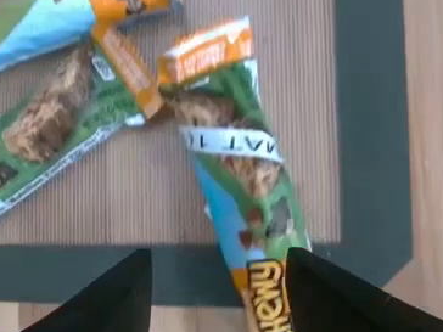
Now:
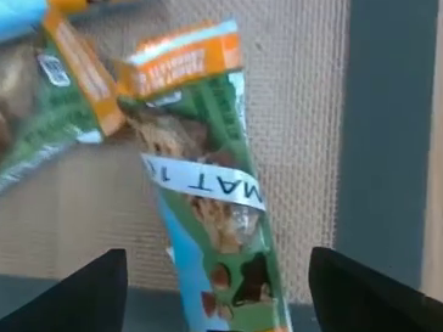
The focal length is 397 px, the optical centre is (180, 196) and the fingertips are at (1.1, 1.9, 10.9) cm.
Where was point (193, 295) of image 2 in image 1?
[231, 236]
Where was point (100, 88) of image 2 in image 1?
[140, 80]
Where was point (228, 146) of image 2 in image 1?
[250, 115]
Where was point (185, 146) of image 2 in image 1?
[218, 116]
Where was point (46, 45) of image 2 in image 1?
[95, 49]
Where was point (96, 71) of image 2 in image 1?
[137, 66]
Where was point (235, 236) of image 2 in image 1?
[263, 183]
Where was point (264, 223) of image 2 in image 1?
[284, 172]
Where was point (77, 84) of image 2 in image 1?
[121, 79]
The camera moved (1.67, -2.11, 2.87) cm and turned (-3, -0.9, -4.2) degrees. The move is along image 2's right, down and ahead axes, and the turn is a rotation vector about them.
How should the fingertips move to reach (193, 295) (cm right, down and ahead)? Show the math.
Same point in image 1: (231, 236)
Lens distortion: small
Corrected for the turn = (231, 236) rotated by (3, 0.9, 4.2) degrees = (235, 219)
Shift in y = 219 - 295 = -76 px
Pixels from centre = 219 - 196 = 23 px
Depth = (focal length * move down - pixels from centre * move ahead) / shift = (397 * (-2.11) - 23 * 2.87) / (-76) = (-837.67 - 66.01) / (-76) = -903.68 / (-76) = 11.9 cm
Right of the camera = (x - centre x) * depth / focal length = (193 - 180) * 11.9 / 397 = 0.4 cm
Down from the camera = (y - centre y) * depth / focal length = (295 - 196) * 11.9 / 397 = 3.0 cm
Offset = (right, down, depth) - fingertips = (0.4, 3.0, 11.9) - (1.1, 1.9, 10.9) = (-0.7, 1.1, 1.0) cm
Between the fingers? maybe
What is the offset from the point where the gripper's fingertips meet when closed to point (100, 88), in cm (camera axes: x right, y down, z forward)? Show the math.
Same point in image 1: (140, 80)
Lens distortion: small
Corrected for the turn = (140, 80) rotated by (3, 0.9, 4.2) degrees = (155, 55)
Shift in x = 155 - 100 = 55 px
Pixels from centre = 155 - 180 = -25 px
Depth = (focal length * move right - pixels from centre * move ahead) / shift = (397 * 1.67 - (-25) * 2.87) / 55 = (662.99 - (-71.75)) / 55 = 734.74 / 55 = 13.4 cm
Right of the camera = (x - centre x) * depth / focal length = (100 - 180) * 13.4 / 397 = -2.7 cm
Down from the camera = (y - centre y) * depth / focal length = (88 - 196) * 13.4 / 397 = -3.6 cm
Offset = (right, down, depth) - fingertips = (-2.7, -3.6, 13.4) - (1.1, 1.9, 10.9) = (-3.8, -5.5, 2.5) cm
Between the fingers? no
